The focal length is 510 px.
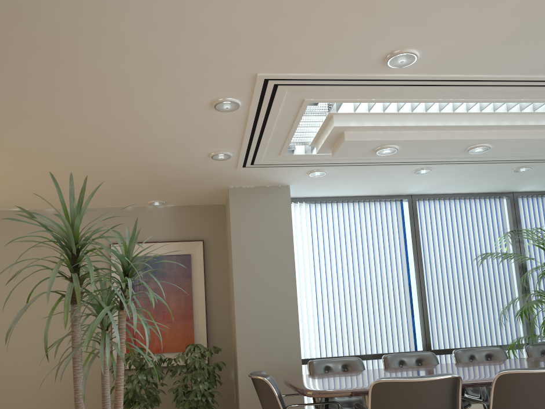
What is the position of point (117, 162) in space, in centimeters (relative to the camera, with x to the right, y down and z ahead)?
(-163, -43, 544)

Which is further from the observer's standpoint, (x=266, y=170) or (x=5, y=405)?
(x=5, y=405)

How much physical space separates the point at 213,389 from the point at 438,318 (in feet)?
11.1

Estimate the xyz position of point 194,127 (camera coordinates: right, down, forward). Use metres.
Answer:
(-0.70, -0.68, 4.65)

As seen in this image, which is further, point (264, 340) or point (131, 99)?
point (264, 340)

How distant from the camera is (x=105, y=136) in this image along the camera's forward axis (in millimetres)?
4725

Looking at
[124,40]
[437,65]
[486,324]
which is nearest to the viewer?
[124,40]

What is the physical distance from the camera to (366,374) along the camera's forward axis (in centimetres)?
467

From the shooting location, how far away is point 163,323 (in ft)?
22.7

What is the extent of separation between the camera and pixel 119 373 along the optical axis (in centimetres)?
239

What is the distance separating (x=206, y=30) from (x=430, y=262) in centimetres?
543

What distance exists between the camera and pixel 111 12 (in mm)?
2980

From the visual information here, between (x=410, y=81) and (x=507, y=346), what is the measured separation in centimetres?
501

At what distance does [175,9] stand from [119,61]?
0.70 m

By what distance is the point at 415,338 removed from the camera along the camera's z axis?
7.26 m

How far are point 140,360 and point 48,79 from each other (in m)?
3.42

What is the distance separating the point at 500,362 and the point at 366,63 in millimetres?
3299

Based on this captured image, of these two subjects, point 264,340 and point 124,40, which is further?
point 264,340

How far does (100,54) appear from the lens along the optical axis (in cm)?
340

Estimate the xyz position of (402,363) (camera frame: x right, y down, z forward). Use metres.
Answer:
(1.47, 1.79, 5.65)

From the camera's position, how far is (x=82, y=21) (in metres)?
3.04

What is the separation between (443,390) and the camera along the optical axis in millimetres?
3365

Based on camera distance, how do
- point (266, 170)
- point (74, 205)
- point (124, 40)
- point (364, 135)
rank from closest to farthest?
1. point (74, 205)
2. point (124, 40)
3. point (364, 135)
4. point (266, 170)
